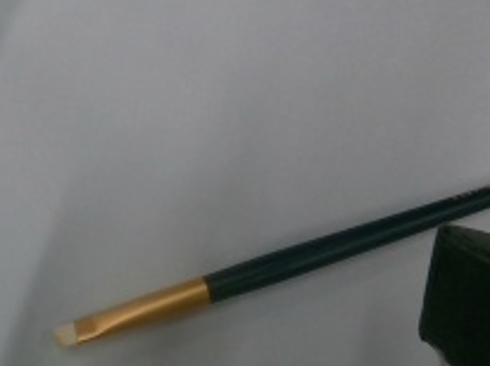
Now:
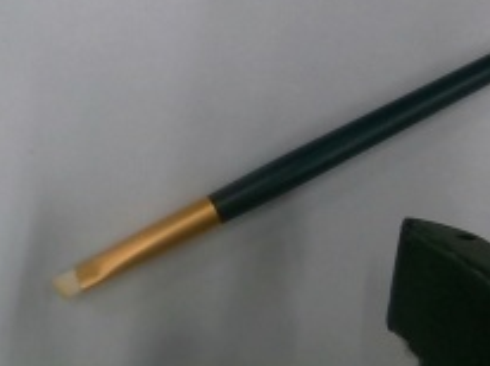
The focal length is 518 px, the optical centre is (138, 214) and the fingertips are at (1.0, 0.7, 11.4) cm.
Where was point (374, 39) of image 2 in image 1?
[361, 168]
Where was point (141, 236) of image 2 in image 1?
[139, 303]
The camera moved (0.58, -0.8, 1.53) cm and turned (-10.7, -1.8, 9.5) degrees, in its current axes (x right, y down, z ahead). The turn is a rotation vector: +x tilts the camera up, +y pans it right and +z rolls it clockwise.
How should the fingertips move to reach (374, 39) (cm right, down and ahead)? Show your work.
Match in image 1: (361, 168)
Lens distortion: small, but the point shifts too little to triangulate reliably
Depth ≈ 12.2 cm
Right of the camera = (x − centre x) × depth ÷ focal length = (374 − 138) × 12.2 ÷ 518 = 5.6 cm
Down from the camera = (y − centre y) × depth ÷ focal length = (39 − 214) × 12.2 ÷ 518 = -4.1 cm
Offset = (right, down, depth) − fingertips = (5.6, -4.1, 12.2) − (1.0, 0.7, 11.4) = (4.6, -4.8, 0.8) cm
Would closing now pinch that exact spot? no
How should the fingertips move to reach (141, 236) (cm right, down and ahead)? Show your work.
Match in image 1: (139, 303)
Lens distortion: small
Without the rotation = (139, 303) rotated by (10.7, 1.8, -9.5) degrees = (162, 203)
Shift in y = 203 − 236 = -33 px
Pixels from centre = 203 − 214 = -11 px
Depth = (focal length × move down − pixels from centre × move ahead) ÷ shift = (518 × (-0.8) − (-11) × 1.53) ÷ (-33) = (-414.4 − (-16.83)) ÷ (-33) = -397.57 ÷ (-33) = 12.0 cm
Right of the camera = (x − centre x) × depth ÷ focal length = (141 − 138) × 12.0 ÷ 518 = 0.1 cm
Down from the camera = (y − centre y) × depth ÷ focal length = (236 − 214) × 12.0 ÷ 518 = 0.5 cm
Offset = (right, down, depth) − fingertips = (0.1, 0.5, 12.0) − (1.0, 0.7, 11.4) = (-0.9, -0.2, 0.6) cm
Would closing now pinch that exact spot? maybe
